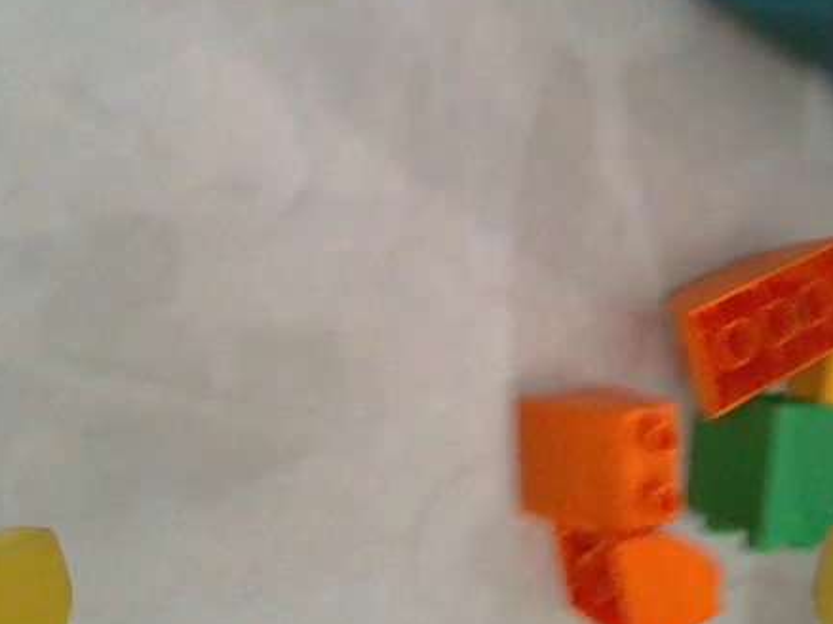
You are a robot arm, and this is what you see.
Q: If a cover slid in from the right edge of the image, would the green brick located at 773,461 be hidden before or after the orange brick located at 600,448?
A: before
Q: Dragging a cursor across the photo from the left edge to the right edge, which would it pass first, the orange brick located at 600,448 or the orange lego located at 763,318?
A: the orange brick
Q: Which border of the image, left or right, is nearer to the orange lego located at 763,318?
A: right
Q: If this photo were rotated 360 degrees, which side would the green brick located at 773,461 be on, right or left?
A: right
